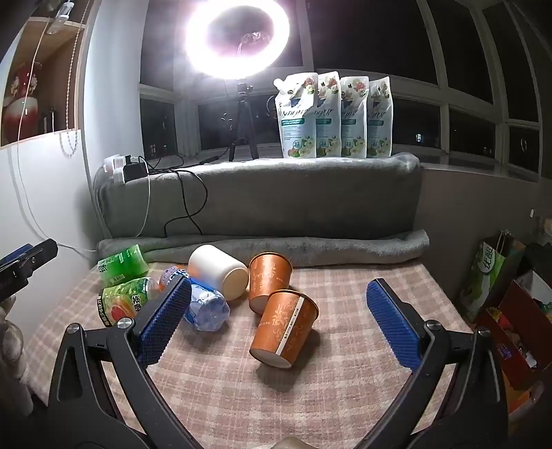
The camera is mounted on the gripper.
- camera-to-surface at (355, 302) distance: 31 centimetres.
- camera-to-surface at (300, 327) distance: 22 centimetres.
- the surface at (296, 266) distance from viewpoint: 41 centimetres.
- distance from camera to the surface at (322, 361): 22 centimetres.
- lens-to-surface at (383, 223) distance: 42 centimetres.
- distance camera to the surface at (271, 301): 25 centimetres.
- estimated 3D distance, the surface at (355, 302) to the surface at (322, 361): 12 centimetres.
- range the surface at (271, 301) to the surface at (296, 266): 17 centimetres.
